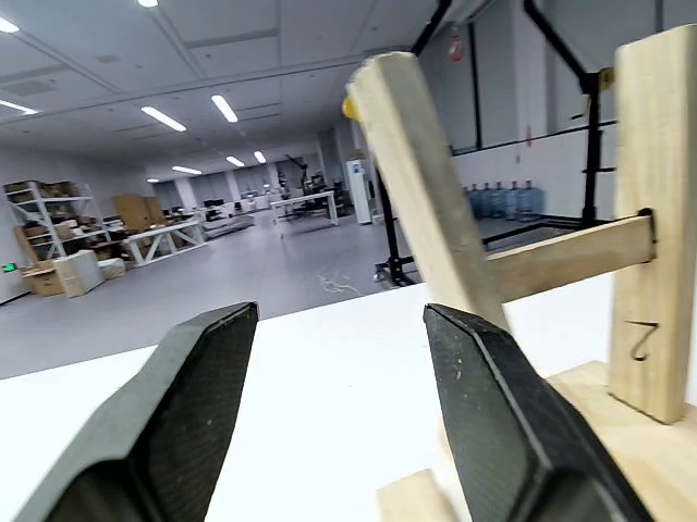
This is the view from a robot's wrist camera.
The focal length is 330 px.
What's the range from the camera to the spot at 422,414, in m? 0.268
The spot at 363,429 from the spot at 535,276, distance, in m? 0.173
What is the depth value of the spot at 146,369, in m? 0.062
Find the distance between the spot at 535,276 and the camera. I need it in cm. 17.5
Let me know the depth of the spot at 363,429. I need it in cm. 26.5
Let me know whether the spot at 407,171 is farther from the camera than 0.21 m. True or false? False.
